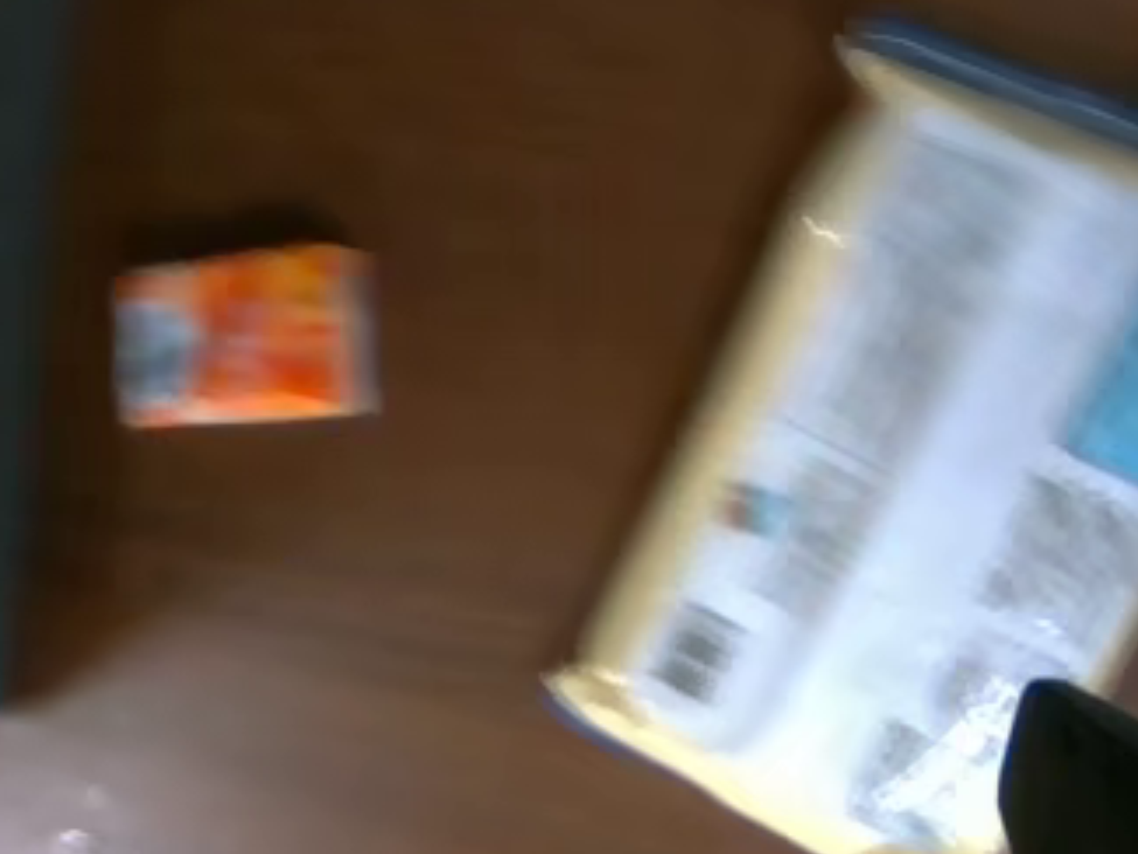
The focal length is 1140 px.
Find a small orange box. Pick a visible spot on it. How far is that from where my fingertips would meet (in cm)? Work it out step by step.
Where the fingertips would meet: pixel (443, 751), depth ≈ 9.5 cm
Small orange box: pixel (246, 327), depth ≈ 35.7 cm
Forward = object depth - fingertip depth = 35.7 - 9.5 = 26.2 cm
Right of the fingertips ≈ -6.4 cm
Down from the fingertips ≈ -4.0 cm
Straight-line distance = √(forward² + right² + down²) = √(26.2² + (-6.4)² + (-4.0)²) = 27.3 cm
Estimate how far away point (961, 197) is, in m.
0.29
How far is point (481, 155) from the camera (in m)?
0.36
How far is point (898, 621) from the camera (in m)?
0.30
